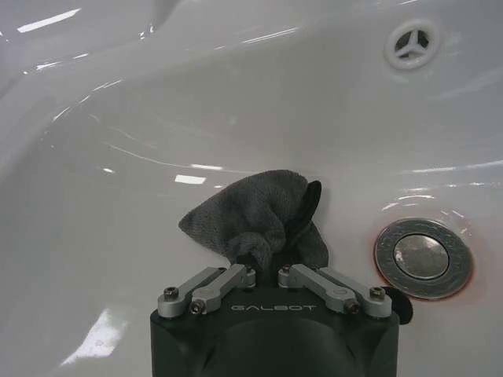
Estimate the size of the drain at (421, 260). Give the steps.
Real span ≈ 5.5 cm
Edge pixels: (406, 292), (440, 224)
Span in the image = √((440 - 406)² + (292 - 224)²) = 76 px
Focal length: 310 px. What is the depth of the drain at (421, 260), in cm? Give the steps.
Distance from the camera = focal length · real span / span in the image = 310 · 5.5 / 76 = 22.4 cm
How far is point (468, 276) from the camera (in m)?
0.204
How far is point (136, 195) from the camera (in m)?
0.280
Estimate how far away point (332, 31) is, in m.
0.192
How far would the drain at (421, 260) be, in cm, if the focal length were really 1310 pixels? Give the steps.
Distance from the camera = focal length · real span / span in the image = 1310 · 5.5 / 76 = 94.8 cm
